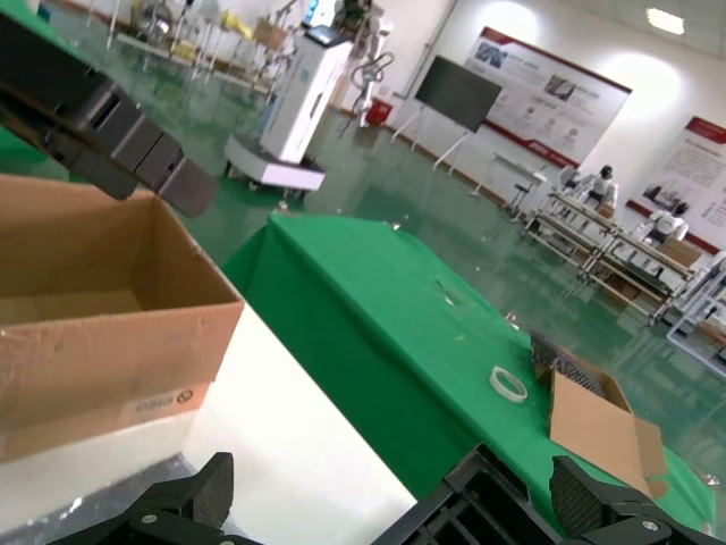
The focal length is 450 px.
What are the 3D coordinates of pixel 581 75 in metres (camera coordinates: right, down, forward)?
(3.254, -3.011, 6.637)

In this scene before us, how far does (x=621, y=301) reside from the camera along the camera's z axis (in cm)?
581.4

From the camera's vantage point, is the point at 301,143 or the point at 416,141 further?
the point at 416,141

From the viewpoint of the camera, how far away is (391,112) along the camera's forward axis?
7.592 meters

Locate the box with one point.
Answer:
[103, 308]

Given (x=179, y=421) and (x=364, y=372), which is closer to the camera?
(x=179, y=421)

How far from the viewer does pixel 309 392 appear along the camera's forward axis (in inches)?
25.64

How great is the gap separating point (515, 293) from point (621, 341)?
1.327 meters

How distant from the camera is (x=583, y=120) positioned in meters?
6.672

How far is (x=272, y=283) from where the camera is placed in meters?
1.159

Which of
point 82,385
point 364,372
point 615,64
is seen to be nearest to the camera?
point 82,385

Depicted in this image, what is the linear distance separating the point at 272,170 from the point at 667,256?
4969 millimetres

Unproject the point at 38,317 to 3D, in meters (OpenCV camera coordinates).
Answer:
(-0.401, 0.051, 0.538)

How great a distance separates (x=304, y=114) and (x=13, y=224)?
2788mm

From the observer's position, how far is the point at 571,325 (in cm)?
407.9

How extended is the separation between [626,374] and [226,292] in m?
4.098

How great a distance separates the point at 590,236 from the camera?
6158 millimetres

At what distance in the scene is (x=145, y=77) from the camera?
13.792 feet
